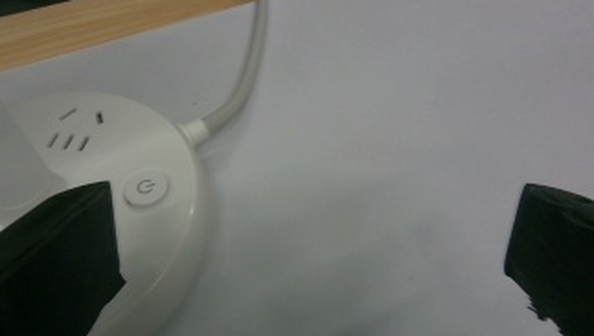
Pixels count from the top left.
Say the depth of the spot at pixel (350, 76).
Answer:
I'd say 22.5 cm.
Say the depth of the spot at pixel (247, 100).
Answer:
I'd say 20.7 cm.
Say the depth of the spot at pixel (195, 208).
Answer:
I'd say 13.7 cm.
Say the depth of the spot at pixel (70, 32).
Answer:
I'd say 27.2 cm.
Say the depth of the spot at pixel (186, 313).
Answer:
I'd say 14.1 cm.
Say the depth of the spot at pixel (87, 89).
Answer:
I'd say 21.0 cm.
